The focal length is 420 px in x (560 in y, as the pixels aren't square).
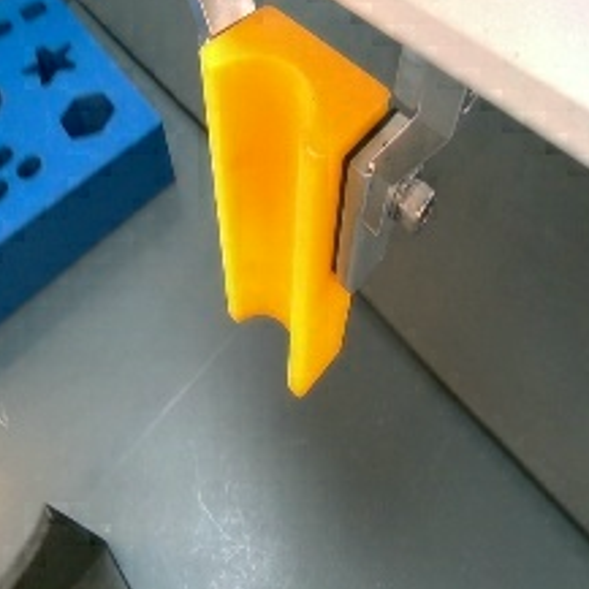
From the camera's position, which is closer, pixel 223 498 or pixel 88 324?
pixel 223 498

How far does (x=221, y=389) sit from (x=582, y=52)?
0.851 ft

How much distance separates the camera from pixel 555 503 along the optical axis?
263 millimetres

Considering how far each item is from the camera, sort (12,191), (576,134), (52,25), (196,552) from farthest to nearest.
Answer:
(52,25), (12,191), (196,552), (576,134)

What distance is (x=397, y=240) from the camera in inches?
11.72

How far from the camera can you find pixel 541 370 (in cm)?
25.7

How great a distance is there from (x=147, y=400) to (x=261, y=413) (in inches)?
3.10

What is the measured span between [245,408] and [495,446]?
0.16m

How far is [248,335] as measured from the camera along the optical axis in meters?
0.31

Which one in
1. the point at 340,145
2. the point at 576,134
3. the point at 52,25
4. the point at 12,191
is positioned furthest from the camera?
the point at 52,25

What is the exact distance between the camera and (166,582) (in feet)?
0.80

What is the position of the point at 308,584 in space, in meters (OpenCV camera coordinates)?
(0.008, 0.125, 0.245)

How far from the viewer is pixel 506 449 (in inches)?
10.76

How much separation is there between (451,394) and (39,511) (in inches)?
10.74

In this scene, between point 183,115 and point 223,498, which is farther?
point 183,115

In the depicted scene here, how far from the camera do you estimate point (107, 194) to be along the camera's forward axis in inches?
12.70

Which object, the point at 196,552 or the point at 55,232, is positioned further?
the point at 55,232

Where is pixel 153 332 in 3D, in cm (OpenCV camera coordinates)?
(-10.4, 2.1, 30.9)

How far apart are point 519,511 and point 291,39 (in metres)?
0.25

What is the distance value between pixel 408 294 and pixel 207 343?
14.5cm

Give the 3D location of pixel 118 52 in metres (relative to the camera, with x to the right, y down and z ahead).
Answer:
(-0.189, -0.195, 0.441)

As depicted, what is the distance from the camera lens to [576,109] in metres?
0.06

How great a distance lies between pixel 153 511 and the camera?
25.8 centimetres
